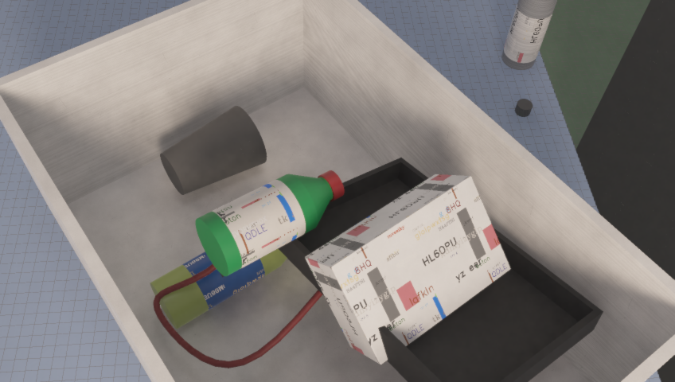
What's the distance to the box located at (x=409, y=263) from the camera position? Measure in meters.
0.618 metres

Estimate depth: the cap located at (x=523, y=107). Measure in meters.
0.976 metres

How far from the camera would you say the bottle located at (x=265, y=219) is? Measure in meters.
0.636 metres

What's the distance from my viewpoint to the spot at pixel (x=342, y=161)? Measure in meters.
0.922 metres

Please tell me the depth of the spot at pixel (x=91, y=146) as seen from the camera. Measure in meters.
0.825 metres

